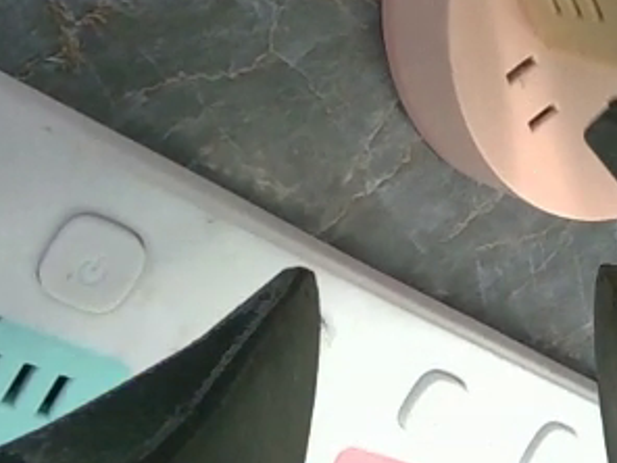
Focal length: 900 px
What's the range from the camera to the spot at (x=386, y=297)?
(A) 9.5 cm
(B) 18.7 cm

(B) 18.7 cm

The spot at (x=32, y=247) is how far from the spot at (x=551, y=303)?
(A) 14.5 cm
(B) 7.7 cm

(A) 14.5 cm

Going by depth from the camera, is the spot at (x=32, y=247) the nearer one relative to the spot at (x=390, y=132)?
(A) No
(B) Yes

(B) Yes

